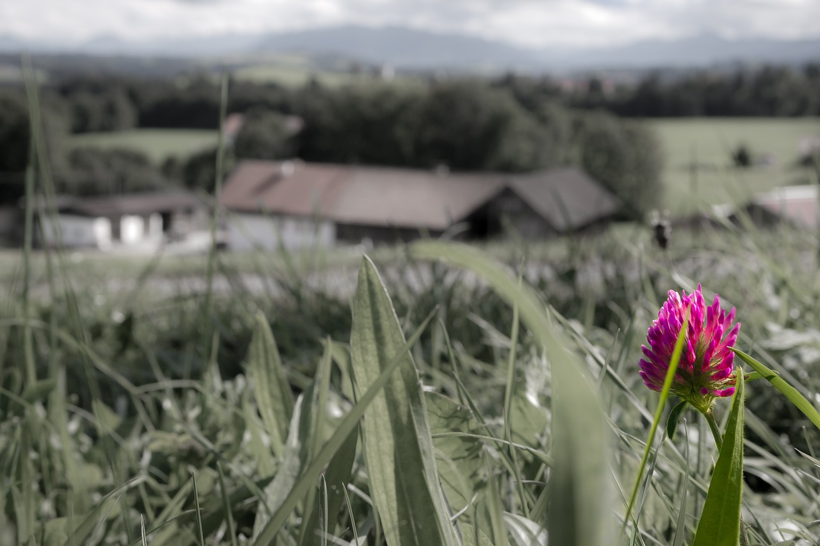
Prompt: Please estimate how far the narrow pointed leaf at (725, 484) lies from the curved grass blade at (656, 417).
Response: around 2.6 cm

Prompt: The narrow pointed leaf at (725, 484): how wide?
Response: around 0.8 cm

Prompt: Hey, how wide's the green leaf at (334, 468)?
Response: around 1.1 cm

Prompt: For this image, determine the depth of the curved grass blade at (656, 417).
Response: around 26.2 cm

